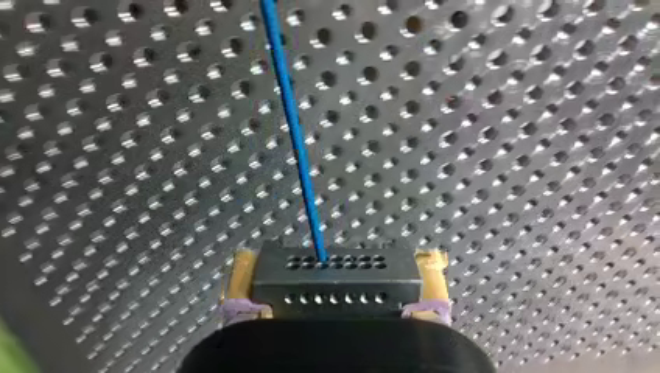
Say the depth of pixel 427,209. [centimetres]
27.2 centimetres

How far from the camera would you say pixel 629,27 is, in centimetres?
21.4 centimetres

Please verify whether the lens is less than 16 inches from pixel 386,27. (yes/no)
Yes

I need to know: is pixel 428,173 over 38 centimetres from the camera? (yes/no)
No

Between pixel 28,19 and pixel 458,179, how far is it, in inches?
8.6 inches

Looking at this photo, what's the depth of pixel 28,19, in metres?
0.202 metres

